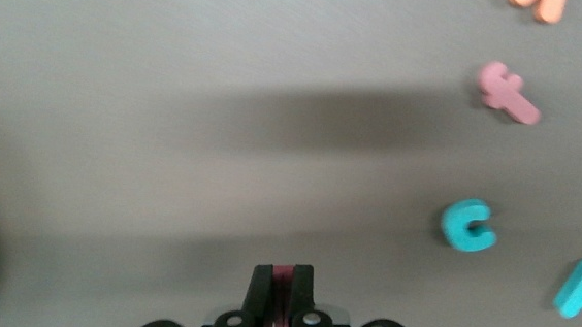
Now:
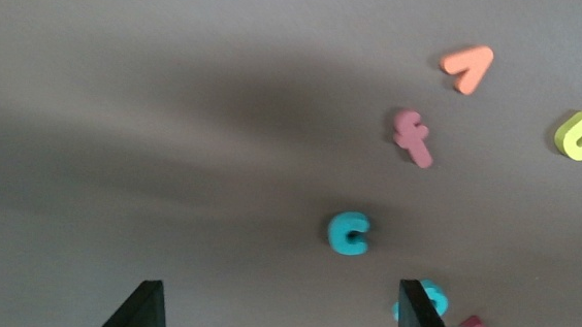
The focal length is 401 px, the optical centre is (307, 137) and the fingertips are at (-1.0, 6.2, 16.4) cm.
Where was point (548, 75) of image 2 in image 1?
out of view
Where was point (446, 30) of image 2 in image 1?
out of view
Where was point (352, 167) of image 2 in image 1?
[444, 149]
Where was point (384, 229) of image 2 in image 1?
[508, 210]
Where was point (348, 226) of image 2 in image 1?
[464, 218]
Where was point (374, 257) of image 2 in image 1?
[508, 246]
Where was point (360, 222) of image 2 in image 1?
[477, 209]
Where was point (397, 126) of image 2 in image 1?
[483, 86]
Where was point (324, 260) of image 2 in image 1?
[451, 263]
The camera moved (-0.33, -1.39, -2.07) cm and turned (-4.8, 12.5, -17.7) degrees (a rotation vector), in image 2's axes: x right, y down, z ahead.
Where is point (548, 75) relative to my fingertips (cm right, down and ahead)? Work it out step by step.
Match in image 1: out of view, so can't triangulate
Estimated depth ≈ 21.4 cm
Right of the camera = (x − centre x) × depth / focal length = (548 − 307) × 21.4 / 401 = 12.9 cm
Down from the camera = (y − centre y) × depth / focal length = (75 − 137) × 21.4 / 401 = -3.3 cm
From the fingertips = (right, down, depth) − fingertips = (12.9, -3.3, 21.4) − (-1.0, 6.2, 16.4) = (13.9, -9.5, 5.0) cm
If I closed now, would that point be between the fingertips? no
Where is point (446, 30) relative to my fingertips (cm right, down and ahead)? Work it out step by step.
Match in image 1: out of view, so can't triangulate
Estimated depth ≈ 20.2 cm
Right of the camera = (x − centre x) × depth / focal length = (446 − 307) × 20.2 / 401 = 7.0 cm
Down from the camera = (y − centre y) × depth / focal length = (30 − 137) × 20.2 / 401 = -5.4 cm
From the fingertips = (right, down, depth) − fingertips = (7.0, -5.4, 20.2) − (-1.0, 6.2, 16.4) = (8.0, -11.6, 3.8) cm
If I closed now, would that point be between the fingertips? no
